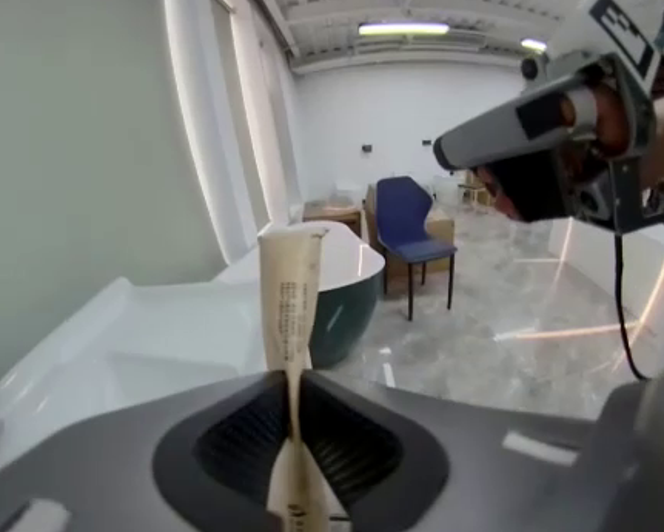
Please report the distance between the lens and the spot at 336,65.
about 303.5 cm

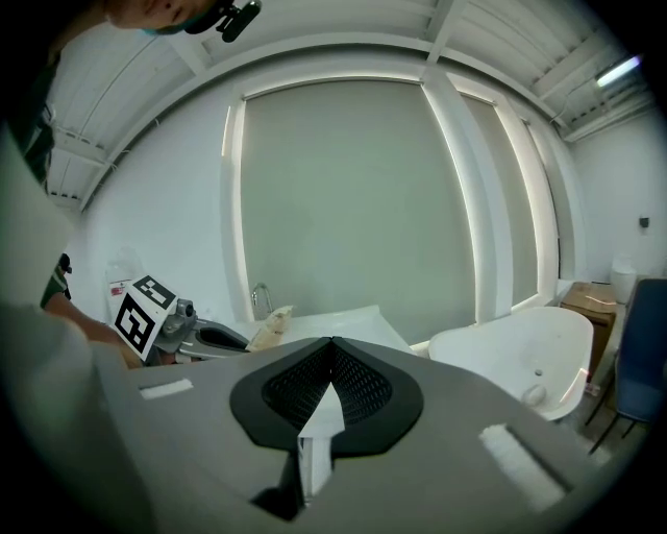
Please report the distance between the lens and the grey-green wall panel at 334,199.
about 89.1 cm

